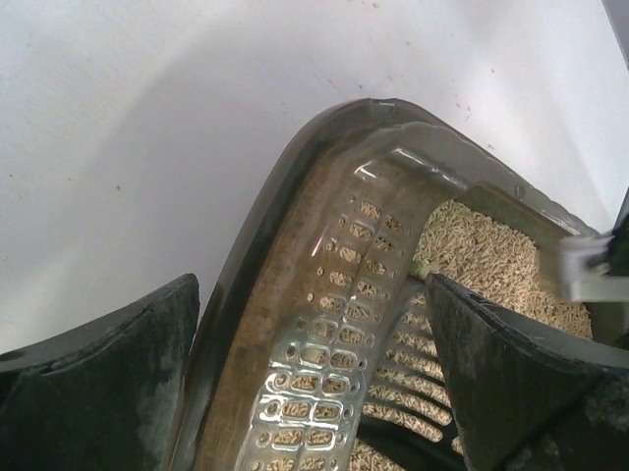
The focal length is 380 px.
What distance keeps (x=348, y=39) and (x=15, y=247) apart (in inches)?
8.02

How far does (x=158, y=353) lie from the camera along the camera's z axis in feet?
0.36

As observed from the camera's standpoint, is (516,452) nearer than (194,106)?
Yes

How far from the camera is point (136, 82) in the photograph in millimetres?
170

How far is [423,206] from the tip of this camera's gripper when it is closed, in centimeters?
5.9

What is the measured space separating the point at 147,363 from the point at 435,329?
9.5 cm

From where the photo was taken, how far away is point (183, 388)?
0.416 ft

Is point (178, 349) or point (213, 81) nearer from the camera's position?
point (178, 349)

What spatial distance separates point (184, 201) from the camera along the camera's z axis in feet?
0.60

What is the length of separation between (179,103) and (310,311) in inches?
4.62

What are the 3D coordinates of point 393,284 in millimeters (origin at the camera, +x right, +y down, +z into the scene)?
(32, 20, 160)

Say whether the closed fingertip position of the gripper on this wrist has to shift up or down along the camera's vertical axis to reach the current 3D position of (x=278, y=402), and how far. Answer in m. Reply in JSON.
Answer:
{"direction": "down", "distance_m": 0.040}

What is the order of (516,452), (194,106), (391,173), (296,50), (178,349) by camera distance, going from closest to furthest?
1. (516,452)
2. (178,349)
3. (391,173)
4. (194,106)
5. (296,50)

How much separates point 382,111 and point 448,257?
0.14 meters

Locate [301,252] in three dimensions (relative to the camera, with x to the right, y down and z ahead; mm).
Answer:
(-6, 6, 136)

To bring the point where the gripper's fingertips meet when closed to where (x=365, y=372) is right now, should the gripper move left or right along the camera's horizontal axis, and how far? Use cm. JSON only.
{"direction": "right", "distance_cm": 2.2}

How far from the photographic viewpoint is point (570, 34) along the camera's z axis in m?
0.38

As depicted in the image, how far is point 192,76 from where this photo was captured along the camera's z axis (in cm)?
18.3

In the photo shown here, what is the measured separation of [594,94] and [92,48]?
47.4cm

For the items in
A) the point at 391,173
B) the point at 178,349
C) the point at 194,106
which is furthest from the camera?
the point at 194,106

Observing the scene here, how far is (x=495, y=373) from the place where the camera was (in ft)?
0.30

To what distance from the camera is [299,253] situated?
0.446 ft

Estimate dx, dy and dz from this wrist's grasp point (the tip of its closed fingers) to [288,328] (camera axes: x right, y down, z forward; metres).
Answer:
(-0.008, 0.014, -0.014)

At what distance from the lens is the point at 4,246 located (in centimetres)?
14.8

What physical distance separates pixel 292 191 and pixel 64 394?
0.09m

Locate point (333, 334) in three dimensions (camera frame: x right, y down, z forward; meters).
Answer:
(0.006, 0.037, 0.146)

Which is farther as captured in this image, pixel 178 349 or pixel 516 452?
pixel 178 349
